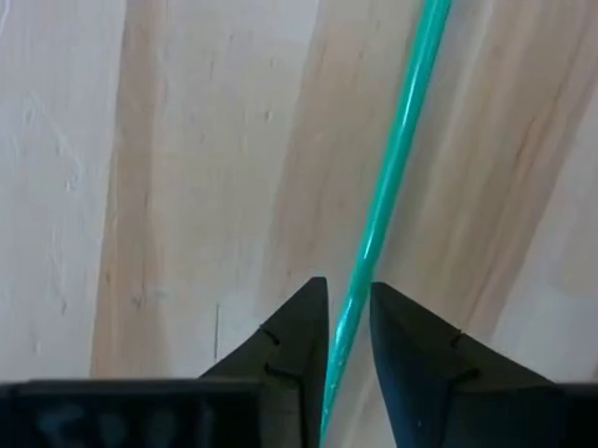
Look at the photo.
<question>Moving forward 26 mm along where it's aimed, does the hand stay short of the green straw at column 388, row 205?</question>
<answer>no</answer>
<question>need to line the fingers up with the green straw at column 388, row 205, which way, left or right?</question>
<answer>right</answer>
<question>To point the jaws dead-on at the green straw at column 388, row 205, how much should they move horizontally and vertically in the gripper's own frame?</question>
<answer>right 12 mm, then up 22 mm</answer>
